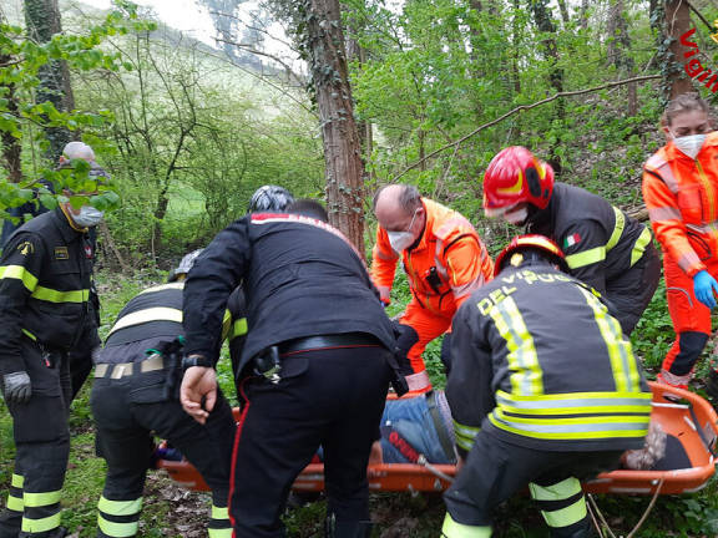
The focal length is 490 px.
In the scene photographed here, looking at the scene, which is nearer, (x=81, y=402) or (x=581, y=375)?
(x=581, y=375)

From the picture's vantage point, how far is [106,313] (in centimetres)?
786

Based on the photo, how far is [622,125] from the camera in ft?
19.2

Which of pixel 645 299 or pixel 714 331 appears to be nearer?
pixel 645 299

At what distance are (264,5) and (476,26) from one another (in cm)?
1007

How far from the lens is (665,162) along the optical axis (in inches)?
132

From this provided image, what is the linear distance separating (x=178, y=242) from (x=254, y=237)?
1183cm

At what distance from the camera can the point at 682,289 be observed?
11.1 ft

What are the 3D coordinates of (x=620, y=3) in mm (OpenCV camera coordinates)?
(3919, -3991, 7116)

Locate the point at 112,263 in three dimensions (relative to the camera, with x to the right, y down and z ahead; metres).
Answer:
(-5.62, -0.13, 11.88)

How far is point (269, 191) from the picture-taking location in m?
2.70

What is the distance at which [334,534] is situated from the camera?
7.91ft

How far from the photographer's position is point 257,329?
7.10ft

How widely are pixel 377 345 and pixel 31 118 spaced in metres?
2.37

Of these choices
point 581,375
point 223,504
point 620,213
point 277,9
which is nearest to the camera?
point 581,375

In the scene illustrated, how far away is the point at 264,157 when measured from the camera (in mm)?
12896

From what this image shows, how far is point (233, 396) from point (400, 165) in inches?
152

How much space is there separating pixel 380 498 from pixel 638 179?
7.33 meters

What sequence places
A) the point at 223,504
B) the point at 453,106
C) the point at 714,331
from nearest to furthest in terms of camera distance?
1. the point at 223,504
2. the point at 714,331
3. the point at 453,106

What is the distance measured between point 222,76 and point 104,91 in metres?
2.83

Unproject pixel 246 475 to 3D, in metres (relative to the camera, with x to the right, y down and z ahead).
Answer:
(-0.47, 0.87, 2.13)

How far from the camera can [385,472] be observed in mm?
2667

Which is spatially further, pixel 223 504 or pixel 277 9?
pixel 277 9
